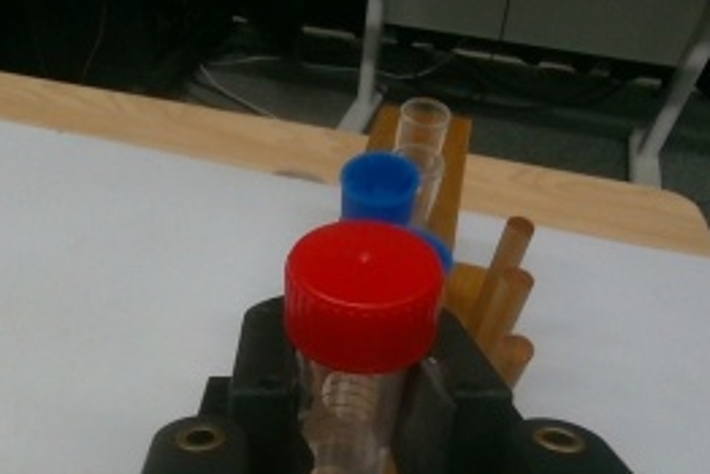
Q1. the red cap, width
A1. around 0.8 inches

